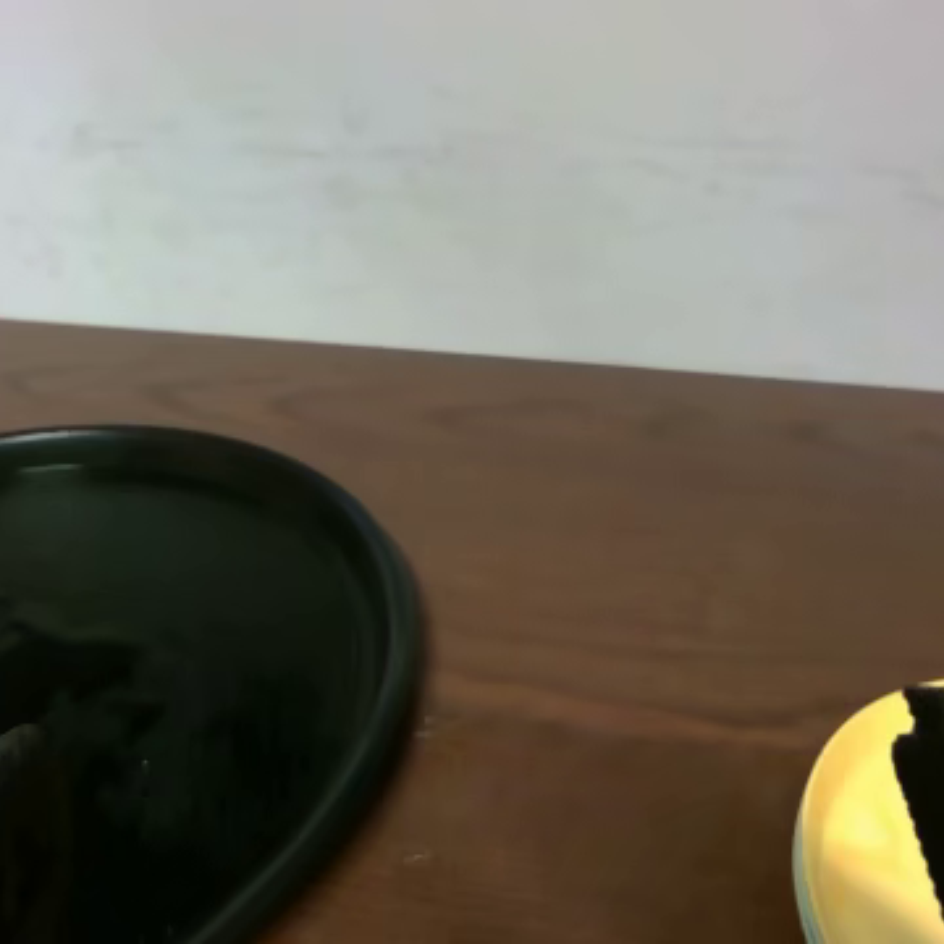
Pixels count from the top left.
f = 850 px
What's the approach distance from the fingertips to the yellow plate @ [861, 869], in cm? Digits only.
11.6
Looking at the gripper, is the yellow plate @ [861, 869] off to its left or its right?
right
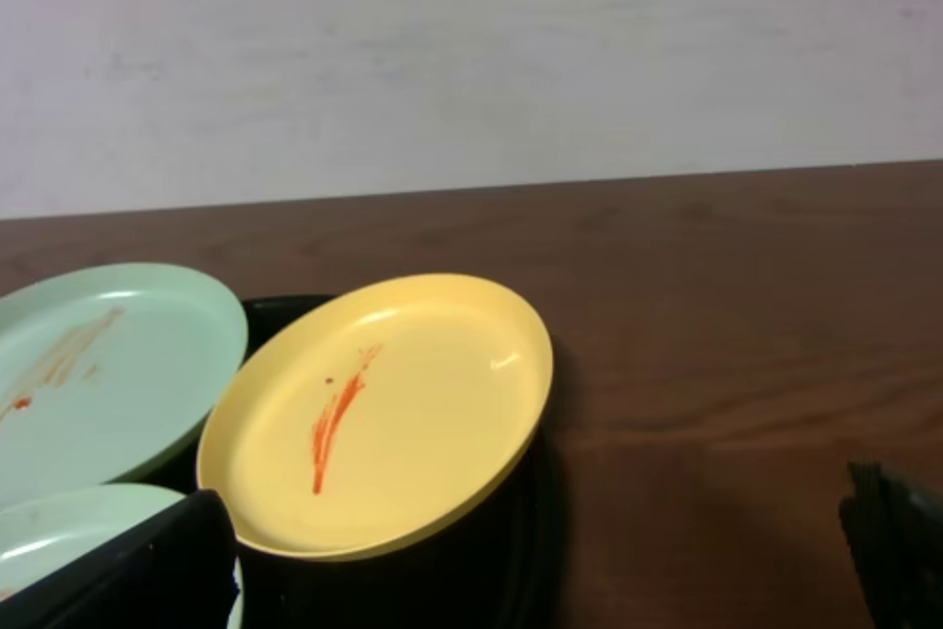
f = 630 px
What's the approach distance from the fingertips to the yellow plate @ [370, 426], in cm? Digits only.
19.7
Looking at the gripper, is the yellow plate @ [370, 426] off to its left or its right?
left
